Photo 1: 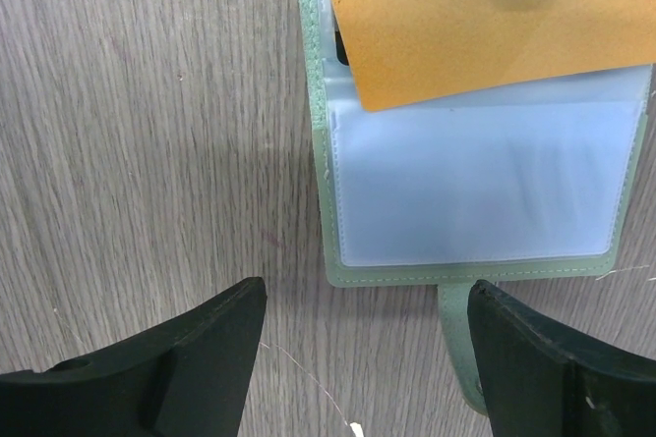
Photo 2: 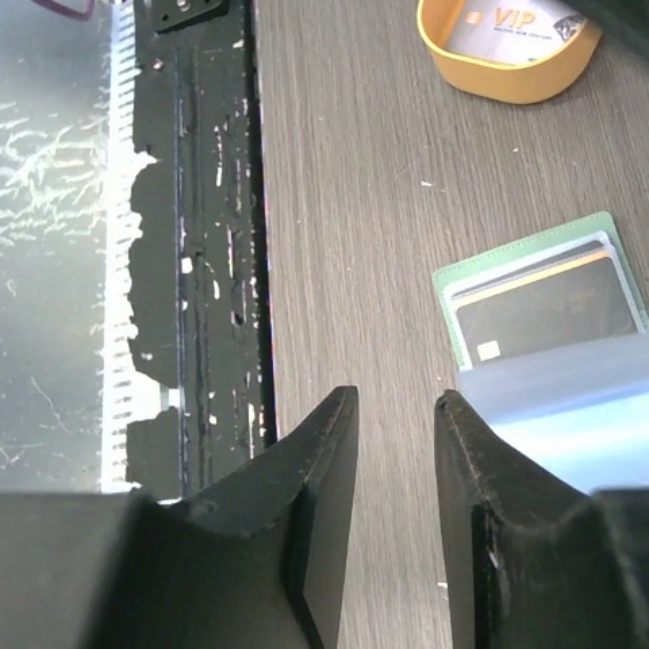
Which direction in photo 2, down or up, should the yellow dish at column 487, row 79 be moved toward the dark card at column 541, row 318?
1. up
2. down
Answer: 2
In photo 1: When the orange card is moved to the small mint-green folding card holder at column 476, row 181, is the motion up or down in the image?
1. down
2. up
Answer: 1
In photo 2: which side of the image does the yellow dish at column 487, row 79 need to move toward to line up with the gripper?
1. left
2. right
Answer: 1
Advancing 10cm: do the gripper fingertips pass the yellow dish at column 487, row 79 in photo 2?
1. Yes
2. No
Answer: 2
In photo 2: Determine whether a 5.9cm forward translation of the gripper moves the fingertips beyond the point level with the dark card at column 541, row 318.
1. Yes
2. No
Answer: 2
